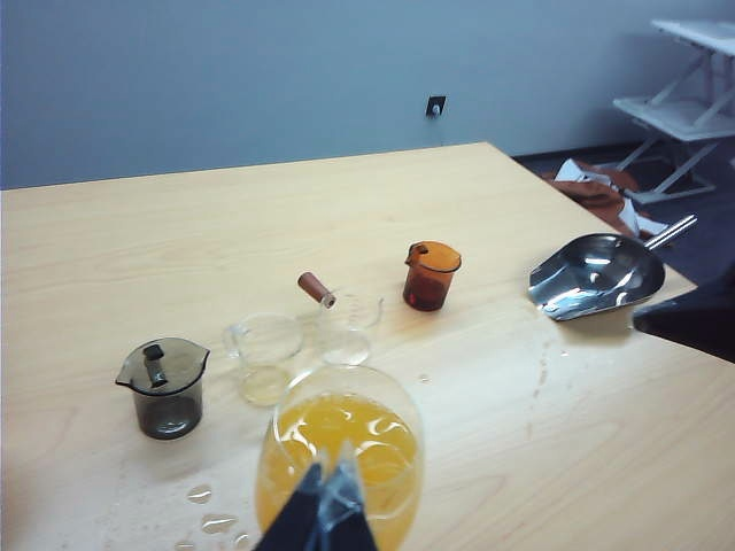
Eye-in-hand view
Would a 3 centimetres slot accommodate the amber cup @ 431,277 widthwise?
no
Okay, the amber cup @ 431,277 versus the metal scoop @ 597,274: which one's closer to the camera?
The amber cup sits closer.
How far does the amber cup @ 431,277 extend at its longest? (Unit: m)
My estimate is 0.081 metres.
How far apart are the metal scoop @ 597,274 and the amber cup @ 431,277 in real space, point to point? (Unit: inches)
Around 10.3 inches.
